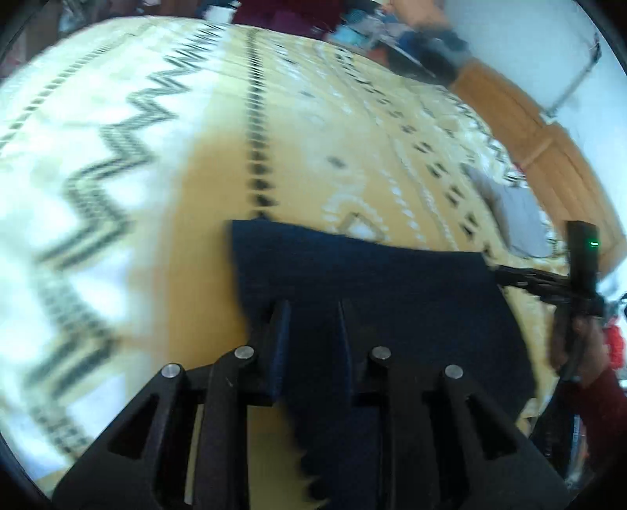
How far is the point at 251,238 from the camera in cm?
15.6

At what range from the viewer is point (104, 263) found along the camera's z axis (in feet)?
0.33

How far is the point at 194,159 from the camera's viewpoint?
17.4cm

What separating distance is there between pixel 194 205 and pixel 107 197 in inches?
2.63

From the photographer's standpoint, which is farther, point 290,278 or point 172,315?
point 290,278

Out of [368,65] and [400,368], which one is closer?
[400,368]

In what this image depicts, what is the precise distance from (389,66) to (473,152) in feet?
2.68

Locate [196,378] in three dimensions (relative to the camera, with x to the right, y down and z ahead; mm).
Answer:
(-39, 45, 69)

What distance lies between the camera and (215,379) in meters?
0.06

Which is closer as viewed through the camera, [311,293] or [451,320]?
[311,293]

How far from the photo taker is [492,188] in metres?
0.53

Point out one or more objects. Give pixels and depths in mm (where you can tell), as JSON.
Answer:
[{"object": "orange-brown headboard", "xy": [529, 130]}, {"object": "grey folded cloth", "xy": [517, 212]}, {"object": "yellow patterned bedspread", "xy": [220, 177], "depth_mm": 176}]

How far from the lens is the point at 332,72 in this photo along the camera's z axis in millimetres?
552

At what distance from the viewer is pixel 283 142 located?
0.794 feet

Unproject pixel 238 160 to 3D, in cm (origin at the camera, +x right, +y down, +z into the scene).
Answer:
(-6.1, -7.8, 19.6)

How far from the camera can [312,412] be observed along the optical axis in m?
0.11

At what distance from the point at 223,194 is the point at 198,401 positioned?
14.1 centimetres

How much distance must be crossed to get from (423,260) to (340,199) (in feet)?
0.33
